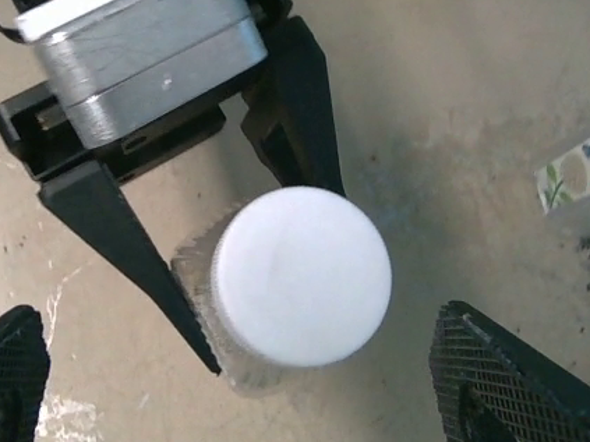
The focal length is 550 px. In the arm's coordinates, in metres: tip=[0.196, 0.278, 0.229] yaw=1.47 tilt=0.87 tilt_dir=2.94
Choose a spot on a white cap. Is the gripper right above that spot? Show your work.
White cap: pixel (303, 267)
Where the gripper would land: (228, 337)
Gap right in the image: about 0.016 m
Gap up in the image: about 0.014 m
Image right, in the arm's axes = (cos(yaw), sin(yaw)) = (cos(1.47), sin(1.47)) = (0.101, 0.995)
Image up, in the arm's axes = (-sin(yaw), cos(yaw)) = (-0.995, 0.101)
Move = gap right * image right + gap up * image up = 0.016 * (0.101, 0.995) + 0.014 * (-0.995, 0.101) = (-0.012, 0.017) m
Target = tip + move = (0.196, 0.278) + (-0.012, 0.017) = (0.184, 0.295) m
Distance to move = sqrt((-0.012)^2 + 0.017^2) = 0.021 m
Lined up (within 0.02 m)? 0.021 >= 0.02, so no
